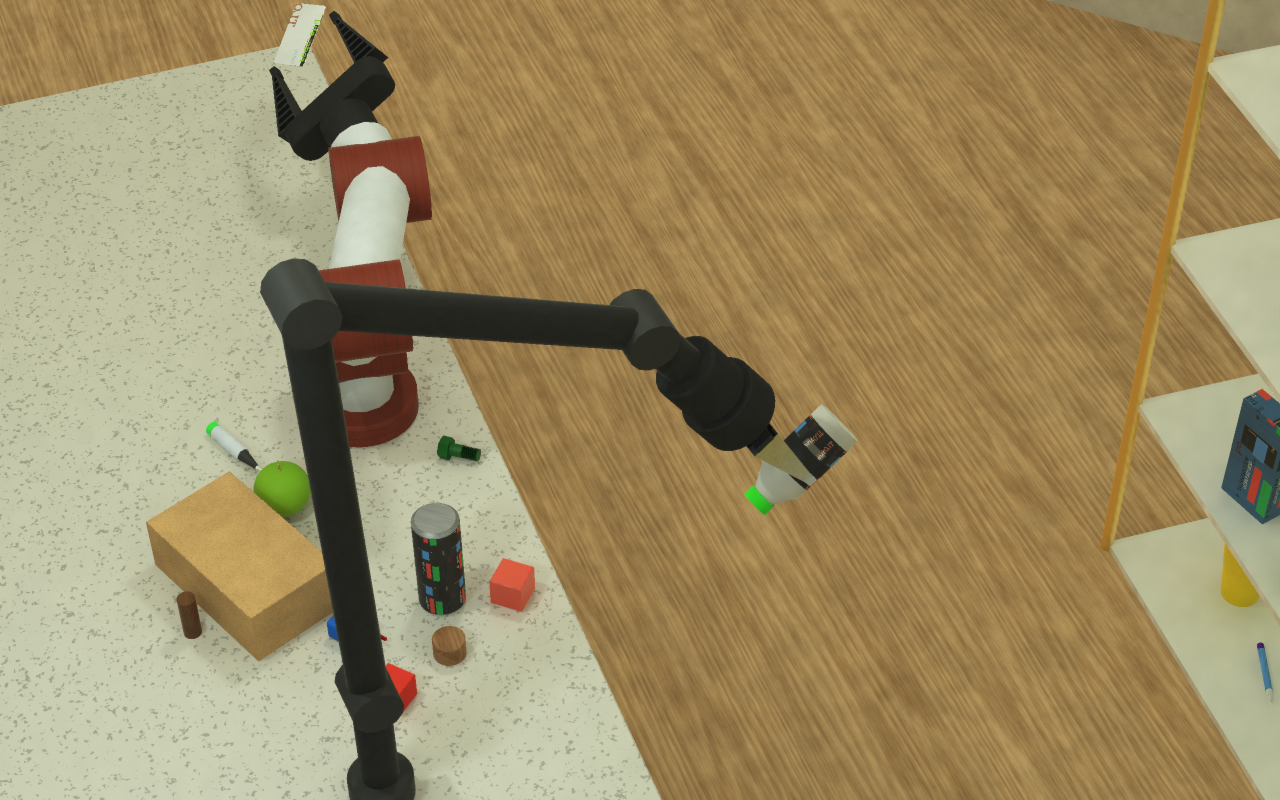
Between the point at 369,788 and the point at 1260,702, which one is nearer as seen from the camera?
the point at 369,788

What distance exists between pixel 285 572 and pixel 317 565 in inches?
1.40

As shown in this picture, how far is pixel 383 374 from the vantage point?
2723 millimetres

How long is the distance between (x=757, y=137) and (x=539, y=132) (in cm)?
41.6

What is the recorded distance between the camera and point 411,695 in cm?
248.5

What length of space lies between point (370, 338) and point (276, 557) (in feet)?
0.867

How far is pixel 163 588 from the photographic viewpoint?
2608mm

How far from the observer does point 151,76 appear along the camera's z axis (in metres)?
3.306

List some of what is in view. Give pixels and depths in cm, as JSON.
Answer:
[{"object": "bottle", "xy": [812, 453], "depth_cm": 231.5}]

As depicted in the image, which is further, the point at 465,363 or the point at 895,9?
the point at 895,9

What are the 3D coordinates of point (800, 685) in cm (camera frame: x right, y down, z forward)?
(23.9, 42.5, 344.6)

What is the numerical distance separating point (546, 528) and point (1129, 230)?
4.165 feet

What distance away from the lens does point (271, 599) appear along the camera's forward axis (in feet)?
8.201

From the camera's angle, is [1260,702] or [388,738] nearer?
[388,738]

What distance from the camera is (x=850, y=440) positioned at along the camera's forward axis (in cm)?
231.9

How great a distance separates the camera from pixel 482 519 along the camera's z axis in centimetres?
268.3

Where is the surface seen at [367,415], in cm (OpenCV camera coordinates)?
(-32.5, 1.8, 275.7)

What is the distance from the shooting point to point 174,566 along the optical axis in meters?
2.585
